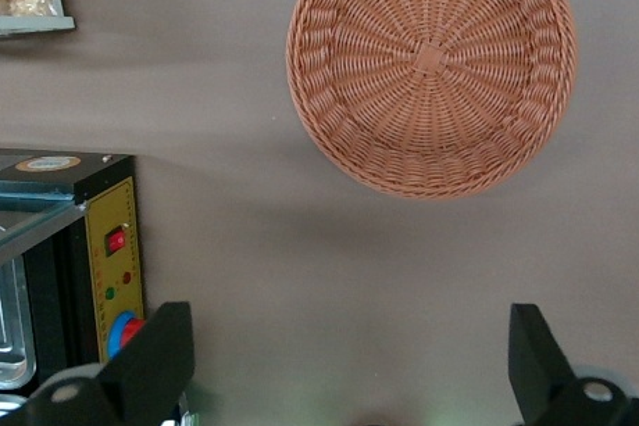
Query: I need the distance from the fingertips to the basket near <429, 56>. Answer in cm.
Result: 44.7 centimeters
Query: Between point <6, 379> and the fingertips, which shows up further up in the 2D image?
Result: the fingertips
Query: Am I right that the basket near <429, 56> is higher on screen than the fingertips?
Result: yes
